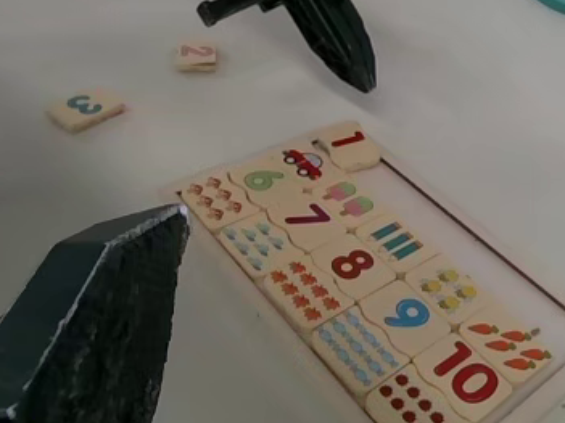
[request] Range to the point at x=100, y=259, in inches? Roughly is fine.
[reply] 3 in
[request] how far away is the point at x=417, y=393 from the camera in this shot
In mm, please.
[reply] 251 mm
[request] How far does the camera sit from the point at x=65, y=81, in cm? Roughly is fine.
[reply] 40 cm
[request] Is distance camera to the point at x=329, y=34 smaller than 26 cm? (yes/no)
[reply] no
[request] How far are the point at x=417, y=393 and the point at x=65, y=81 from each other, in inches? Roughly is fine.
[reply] 11 in
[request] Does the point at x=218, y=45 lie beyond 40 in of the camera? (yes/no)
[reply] no
